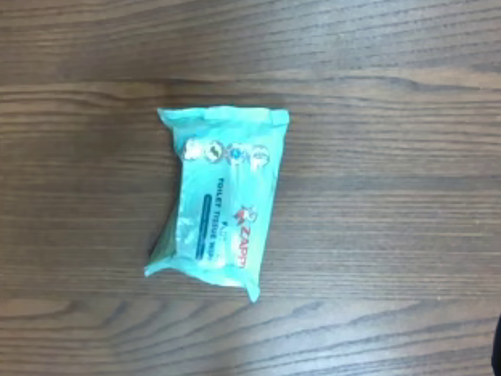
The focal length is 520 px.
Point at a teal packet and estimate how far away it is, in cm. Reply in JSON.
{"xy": [228, 138], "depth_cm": 34.3}
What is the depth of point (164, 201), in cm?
36.8
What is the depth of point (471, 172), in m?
0.347
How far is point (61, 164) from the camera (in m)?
0.370
